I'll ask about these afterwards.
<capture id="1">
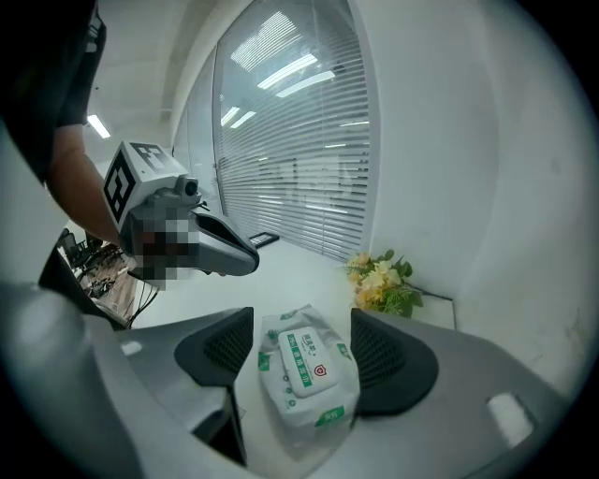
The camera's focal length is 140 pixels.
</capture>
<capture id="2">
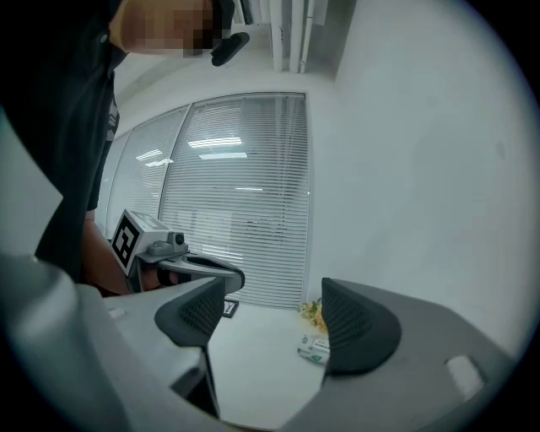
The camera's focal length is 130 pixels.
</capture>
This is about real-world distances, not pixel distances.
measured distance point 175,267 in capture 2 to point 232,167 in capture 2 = 83.0 cm.
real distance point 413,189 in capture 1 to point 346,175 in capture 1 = 19.7 cm.
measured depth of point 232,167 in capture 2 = 83.4 cm.
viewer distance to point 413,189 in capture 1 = 28.1 cm.
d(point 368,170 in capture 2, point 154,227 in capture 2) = 102.2 cm.
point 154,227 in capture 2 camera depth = 14.9 cm.
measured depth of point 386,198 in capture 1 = 33.4 cm.
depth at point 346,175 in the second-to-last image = 40.9 cm.
